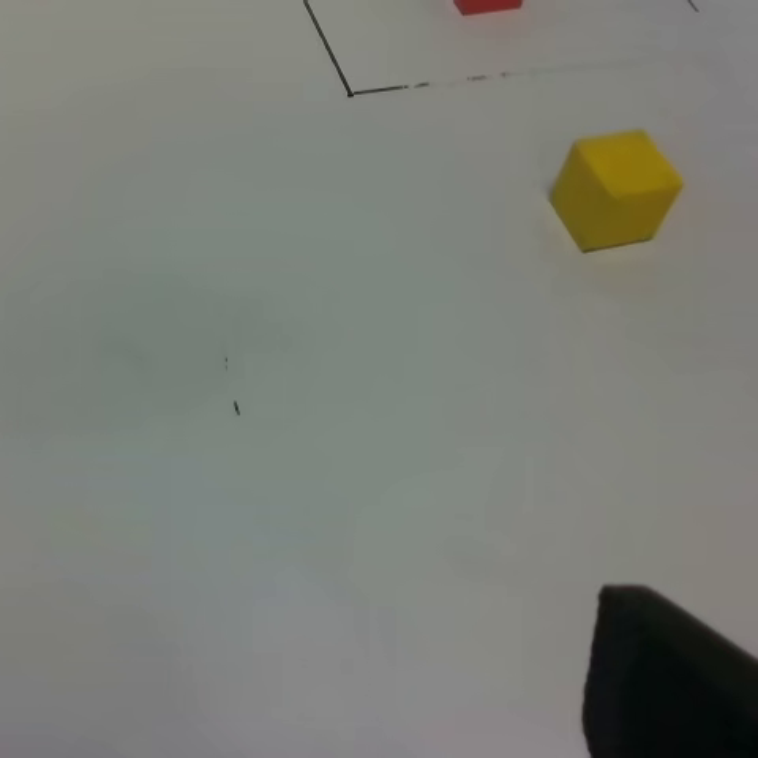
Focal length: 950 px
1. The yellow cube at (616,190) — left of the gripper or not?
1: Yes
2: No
2: No
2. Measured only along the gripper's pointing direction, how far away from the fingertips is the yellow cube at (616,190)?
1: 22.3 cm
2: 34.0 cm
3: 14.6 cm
2: 34.0 cm
